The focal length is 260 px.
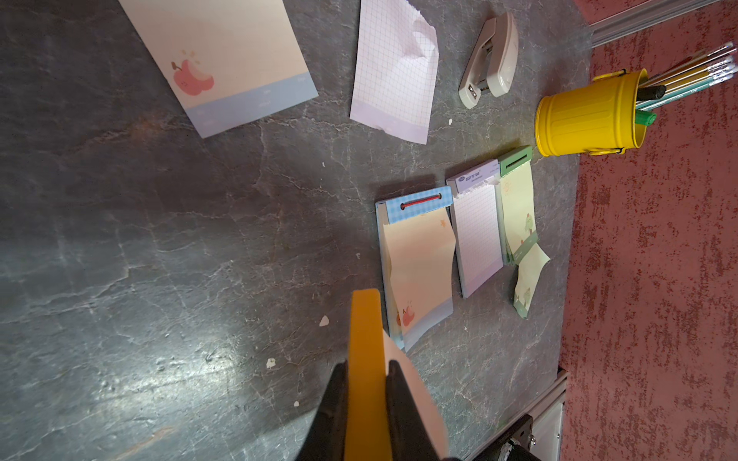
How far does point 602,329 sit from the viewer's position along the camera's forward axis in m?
0.57

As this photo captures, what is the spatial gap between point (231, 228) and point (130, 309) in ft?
0.21

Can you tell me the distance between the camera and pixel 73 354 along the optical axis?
133 mm

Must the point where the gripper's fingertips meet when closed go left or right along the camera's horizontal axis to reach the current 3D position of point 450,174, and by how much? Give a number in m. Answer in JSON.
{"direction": "right", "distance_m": 0.098}

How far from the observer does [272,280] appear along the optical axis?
7.48 inches

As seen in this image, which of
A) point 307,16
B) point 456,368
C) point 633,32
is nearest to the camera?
point 307,16

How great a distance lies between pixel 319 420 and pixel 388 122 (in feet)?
0.74

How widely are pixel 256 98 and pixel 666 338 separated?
78.0 cm

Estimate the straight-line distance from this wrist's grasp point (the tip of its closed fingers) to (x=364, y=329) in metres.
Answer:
0.02

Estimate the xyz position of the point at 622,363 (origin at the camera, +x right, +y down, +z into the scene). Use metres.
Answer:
(0.541, 0.268, 0.547)

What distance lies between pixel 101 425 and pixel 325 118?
22.3 centimetres

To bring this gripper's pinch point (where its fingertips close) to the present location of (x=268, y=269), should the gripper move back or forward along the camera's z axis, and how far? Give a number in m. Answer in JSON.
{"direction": "forward", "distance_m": 0.092}

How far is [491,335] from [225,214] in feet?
1.28

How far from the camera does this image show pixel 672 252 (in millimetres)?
495

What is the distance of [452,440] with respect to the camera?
35.0cm

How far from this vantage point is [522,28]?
374 mm

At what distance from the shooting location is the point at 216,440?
17.5cm

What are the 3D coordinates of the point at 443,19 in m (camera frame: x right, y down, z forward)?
(0.083, -0.210, 0.276)

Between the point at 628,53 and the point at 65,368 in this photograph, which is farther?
the point at 628,53

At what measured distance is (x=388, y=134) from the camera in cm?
24.3

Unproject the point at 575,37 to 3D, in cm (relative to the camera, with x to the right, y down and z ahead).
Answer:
(40.2, -34.2, 49.5)

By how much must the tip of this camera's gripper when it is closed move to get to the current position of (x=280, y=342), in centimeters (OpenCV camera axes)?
(-6.5, 3.1, 10.2)

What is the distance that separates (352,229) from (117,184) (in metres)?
0.15

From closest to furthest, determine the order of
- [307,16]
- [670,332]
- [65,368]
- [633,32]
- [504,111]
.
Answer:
[65,368] < [307,16] < [504,111] < [670,332] < [633,32]

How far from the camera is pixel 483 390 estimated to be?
0.39 metres

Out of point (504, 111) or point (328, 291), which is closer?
point (328, 291)

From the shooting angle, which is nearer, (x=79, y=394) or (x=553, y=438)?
(x=79, y=394)
